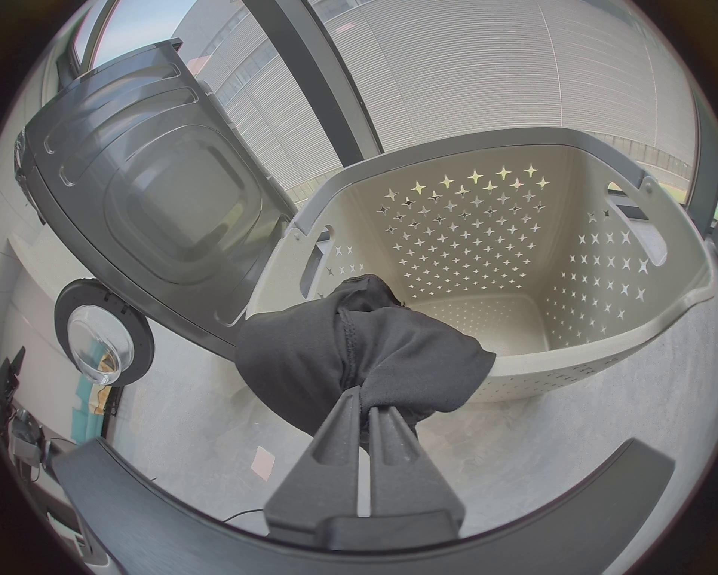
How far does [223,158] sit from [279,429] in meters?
0.652

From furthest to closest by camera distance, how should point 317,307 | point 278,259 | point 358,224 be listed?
point 358,224 → point 278,259 → point 317,307

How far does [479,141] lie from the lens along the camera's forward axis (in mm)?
182

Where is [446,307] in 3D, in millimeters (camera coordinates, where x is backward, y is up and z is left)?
(-443, -50, -208)

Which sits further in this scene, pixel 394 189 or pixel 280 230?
pixel 280 230

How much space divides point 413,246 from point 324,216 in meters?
0.176

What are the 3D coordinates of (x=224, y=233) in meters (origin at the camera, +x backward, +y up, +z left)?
(-0.320, 0.103, 0.260)

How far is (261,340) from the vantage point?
9.6 centimetres

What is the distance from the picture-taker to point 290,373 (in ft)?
0.286

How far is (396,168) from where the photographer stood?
0.239m

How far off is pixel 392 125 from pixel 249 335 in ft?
2.032

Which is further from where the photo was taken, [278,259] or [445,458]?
[445,458]

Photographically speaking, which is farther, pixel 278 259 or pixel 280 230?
pixel 280 230

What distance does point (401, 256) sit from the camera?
0.367 metres

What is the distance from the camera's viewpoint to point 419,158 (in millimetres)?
222

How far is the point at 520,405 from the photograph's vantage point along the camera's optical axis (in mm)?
256

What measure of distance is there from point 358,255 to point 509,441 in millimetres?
427

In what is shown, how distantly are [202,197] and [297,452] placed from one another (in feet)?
1.920

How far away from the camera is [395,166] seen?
23.7 cm

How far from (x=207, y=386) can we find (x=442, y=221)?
3.285 ft

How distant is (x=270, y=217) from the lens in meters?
0.418

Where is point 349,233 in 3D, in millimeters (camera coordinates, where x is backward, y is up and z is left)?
(-291, 82, 17)

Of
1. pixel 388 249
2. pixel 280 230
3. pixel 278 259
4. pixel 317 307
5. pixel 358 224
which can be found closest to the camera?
pixel 317 307
